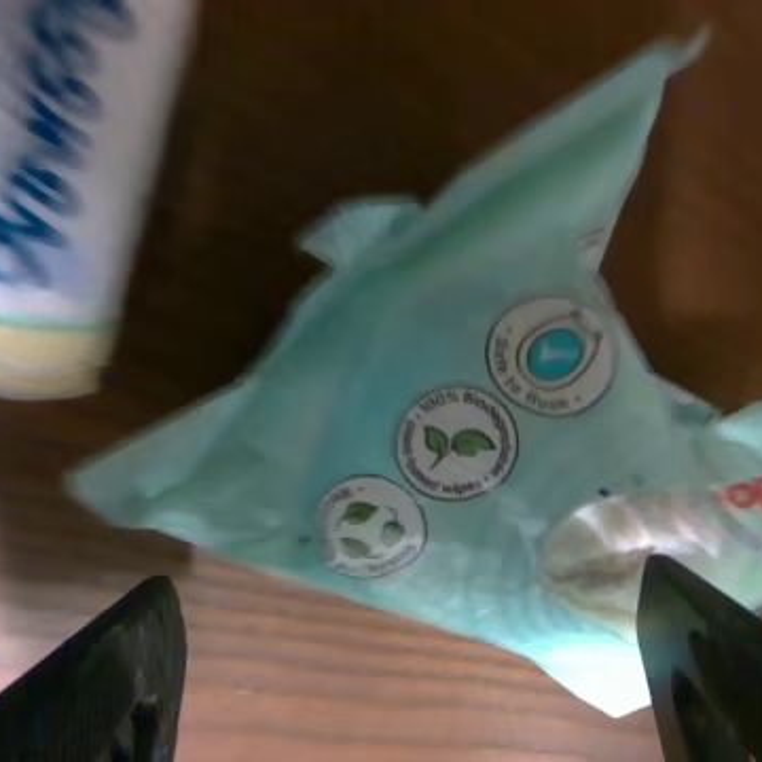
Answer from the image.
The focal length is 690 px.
The gripper, to aim squarely at the teal packet seen at (449, 464), must move in the image up.
The off-center distance of the teal packet seen at (449, 464) from the gripper centerline is 0.7 centimetres to the right.
